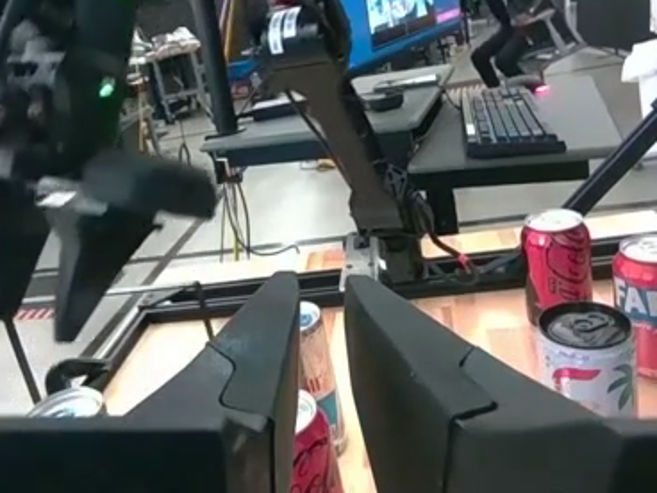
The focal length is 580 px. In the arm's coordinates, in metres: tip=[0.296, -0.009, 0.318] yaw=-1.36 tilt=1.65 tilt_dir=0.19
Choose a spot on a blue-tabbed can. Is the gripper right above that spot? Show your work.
Blue-tabbed can: at (318, 372)
Spot straight below the gripper: below the picture
Offset right in the picture: about -0.011 m
Offset up in the picture: about 0.335 m
Picture right, in the arm's axes = (cos(yaw), sin(yaw)) = (cos(-1.36), sin(-1.36)) = (0.209, -0.978)
Picture up, in the arm's axes = (-sin(yaw), cos(yaw)) = (0.978, 0.209)
Move = offset right * picture right + offset up * picture up = -0.011 * (0.209, -0.978) + 0.335 * (0.978, 0.209) = (0.325, 0.081) m
New position = tip + move = (0.296, -0.009) + (0.325, 0.081) = (0.621, 0.072) m
Distance to move = sqrt(0.325^2 + 0.081^2) = 0.335 m
Lined up (within 0.02 m)? 0.335 >= 0.02, so no
